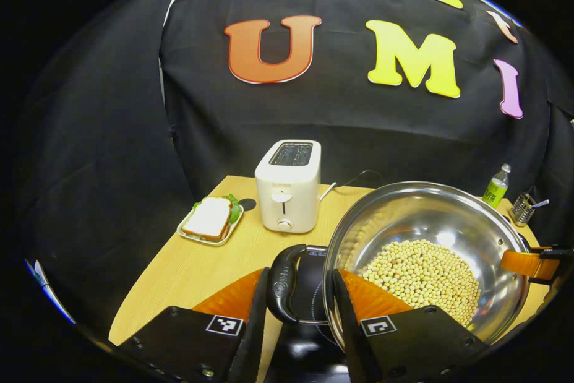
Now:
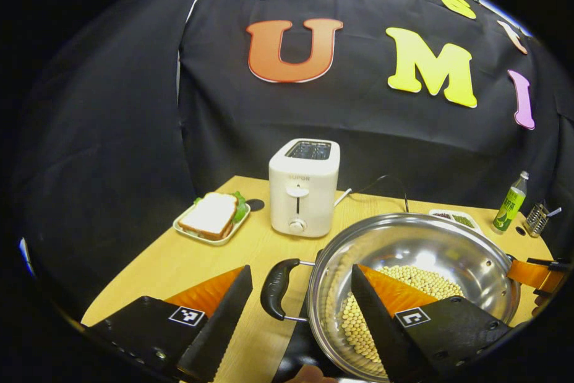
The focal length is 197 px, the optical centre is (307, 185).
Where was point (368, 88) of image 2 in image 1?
[349, 84]
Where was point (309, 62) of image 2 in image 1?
[289, 61]
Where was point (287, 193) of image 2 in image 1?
[272, 199]
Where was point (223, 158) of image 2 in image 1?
[215, 160]
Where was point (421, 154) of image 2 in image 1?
[404, 145]
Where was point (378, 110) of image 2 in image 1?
[360, 105]
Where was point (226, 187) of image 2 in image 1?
[221, 188]
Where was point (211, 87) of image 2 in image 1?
[194, 92]
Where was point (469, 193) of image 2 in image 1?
[454, 181]
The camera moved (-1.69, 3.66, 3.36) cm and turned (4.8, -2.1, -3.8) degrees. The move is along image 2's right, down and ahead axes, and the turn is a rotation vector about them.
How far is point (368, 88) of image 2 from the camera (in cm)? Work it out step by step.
Same point in image 1: (349, 84)
Lens distortion: too large to triangulate
Estimated depth ≈ 52.3 cm
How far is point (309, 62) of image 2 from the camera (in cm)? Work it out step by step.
Same point in image 1: (289, 61)
Lens distortion: too large to triangulate
Estimated depth ≈ 50.7 cm
